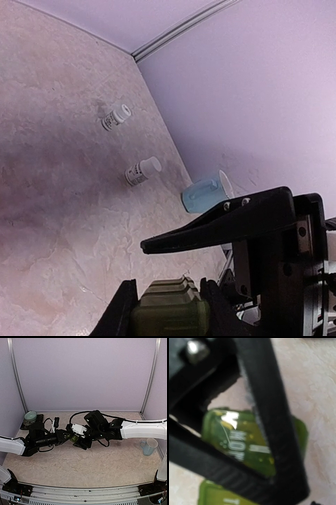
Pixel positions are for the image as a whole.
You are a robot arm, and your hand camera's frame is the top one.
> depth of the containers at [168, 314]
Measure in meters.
0.076 m or so.
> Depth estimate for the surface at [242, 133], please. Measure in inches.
I'd estimate 28.1 in.
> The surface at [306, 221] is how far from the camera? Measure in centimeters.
The depth is 12.7 cm.
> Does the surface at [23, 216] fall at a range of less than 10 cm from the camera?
no
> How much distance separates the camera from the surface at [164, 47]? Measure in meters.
Somewhere near 0.784 m.
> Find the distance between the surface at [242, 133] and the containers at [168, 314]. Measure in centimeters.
The distance is about 69.2 cm.
